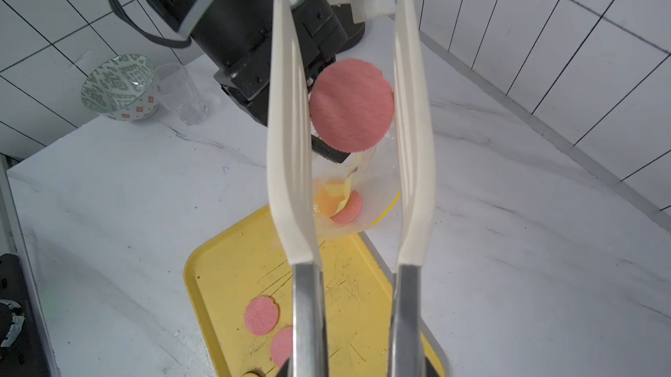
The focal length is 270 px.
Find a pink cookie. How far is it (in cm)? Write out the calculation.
Position in the image: (260, 316)
Edge pixels: (251, 301), (271, 330)
Size in the image = √((271 − 251)² + (330 − 301)²) = 35 px
True size ≈ 4.2 cm
Distance from the camera = focal length × true size ÷ size in the image = 270 × 4.2 ÷ 35 = 32.4 cm
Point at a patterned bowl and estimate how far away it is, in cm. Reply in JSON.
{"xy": [117, 93], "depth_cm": 47.2}
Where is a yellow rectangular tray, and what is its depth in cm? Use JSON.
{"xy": [236, 269], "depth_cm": 36.5}
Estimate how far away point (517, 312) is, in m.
0.33
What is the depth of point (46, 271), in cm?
38.3
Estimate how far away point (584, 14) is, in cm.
32.2
